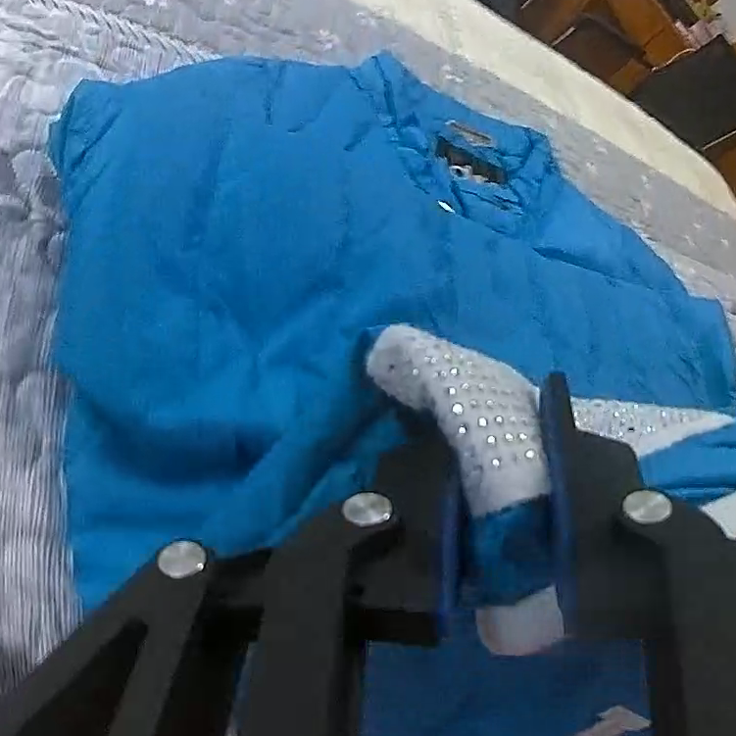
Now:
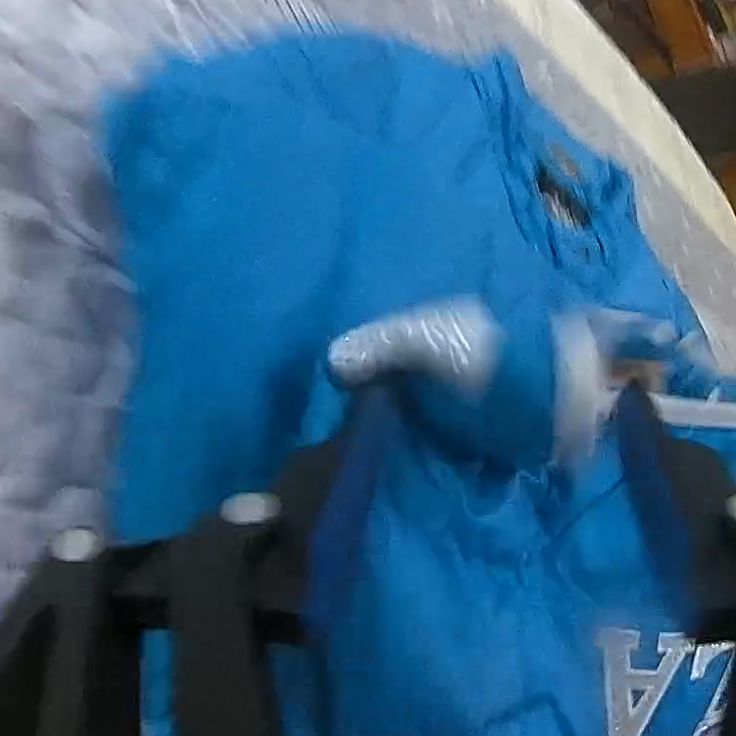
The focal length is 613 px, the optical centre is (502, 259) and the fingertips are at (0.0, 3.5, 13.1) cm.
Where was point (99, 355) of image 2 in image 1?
[54, 283]
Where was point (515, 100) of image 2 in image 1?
[399, 86]
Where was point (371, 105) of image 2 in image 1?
[256, 103]
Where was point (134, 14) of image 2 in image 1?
[69, 77]
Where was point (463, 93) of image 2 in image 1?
[342, 86]
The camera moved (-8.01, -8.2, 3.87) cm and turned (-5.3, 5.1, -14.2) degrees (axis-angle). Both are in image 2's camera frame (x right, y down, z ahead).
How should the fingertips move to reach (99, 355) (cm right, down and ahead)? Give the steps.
Match in image 1: (54, 283)
Lens distortion: too large to triangulate
Estimated depth ≈ 14.5 cm
Right of the camera ≈ -11.4 cm
Down from the camera ≈ 2.7 cm
From the fingertips = (right, down, depth) − fingertips = (-11.4, 2.7, 14.5) − (0.0, 3.5, 13.1) = (-11.4, -0.8, 1.4) cm
Between the fingers? no
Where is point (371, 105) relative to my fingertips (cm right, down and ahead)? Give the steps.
Match in image 1: (256, 103)
Lens distortion: too large to triangulate
Estimated depth ≈ 24.5 cm
Right of the camera ≈ -5.4 cm
Down from the camera ≈ -6.4 cm
From the fingertips = (right, down, depth) − fingertips = (-5.4, -6.4, 24.5) − (0.0, 3.5, 13.1) = (-5.4, -9.9, 11.4) cm
Between the fingers? no
